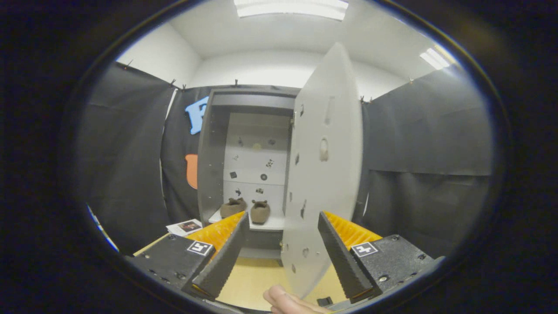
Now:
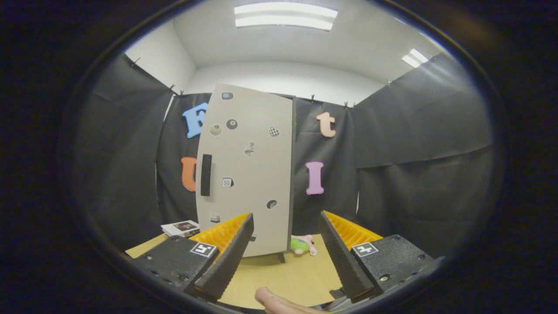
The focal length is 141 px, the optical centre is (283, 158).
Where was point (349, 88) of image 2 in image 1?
[367, 82]
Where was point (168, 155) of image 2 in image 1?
[173, 152]
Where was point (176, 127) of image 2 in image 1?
[179, 123]
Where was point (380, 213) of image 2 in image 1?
[387, 220]
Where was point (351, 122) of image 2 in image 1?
[367, 118]
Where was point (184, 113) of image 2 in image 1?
[187, 108]
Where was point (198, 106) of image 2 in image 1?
[200, 100]
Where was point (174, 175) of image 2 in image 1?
[179, 173]
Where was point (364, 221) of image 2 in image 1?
[368, 224]
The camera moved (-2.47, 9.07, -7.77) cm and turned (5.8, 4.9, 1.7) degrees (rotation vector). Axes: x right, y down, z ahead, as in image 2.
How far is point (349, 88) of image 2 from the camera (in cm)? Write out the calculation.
In image 1: (367, 82)
Lens distortion: too large to triangulate
Depth: about 131.9 cm
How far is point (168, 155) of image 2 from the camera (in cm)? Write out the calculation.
In image 1: (173, 152)
Lens distortion: too large to triangulate
Depth: about 87.6 cm
